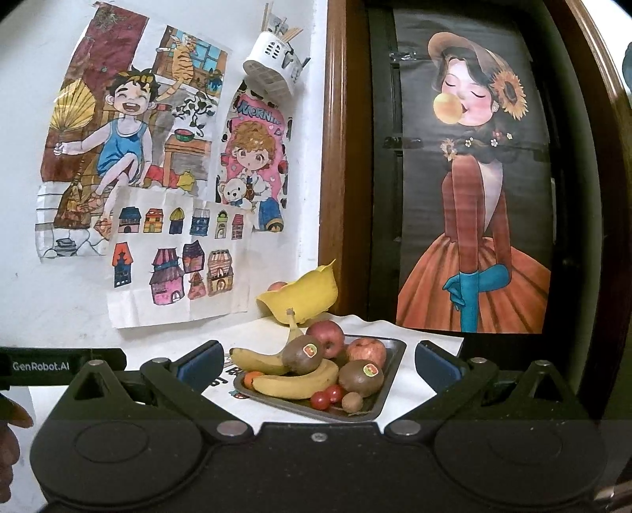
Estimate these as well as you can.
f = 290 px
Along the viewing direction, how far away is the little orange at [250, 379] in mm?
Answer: 376 millimeters
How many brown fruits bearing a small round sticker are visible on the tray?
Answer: There are two brown fruits bearing a small round sticker.
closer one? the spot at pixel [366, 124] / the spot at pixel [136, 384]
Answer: The spot at pixel [136, 384]
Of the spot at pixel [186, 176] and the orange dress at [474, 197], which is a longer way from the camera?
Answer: The orange dress at [474, 197]
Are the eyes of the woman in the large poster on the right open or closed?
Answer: The eyes of the woman in the poster are closed.
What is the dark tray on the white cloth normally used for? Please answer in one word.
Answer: Serving
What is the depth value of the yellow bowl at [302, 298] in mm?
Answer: 667 millimeters
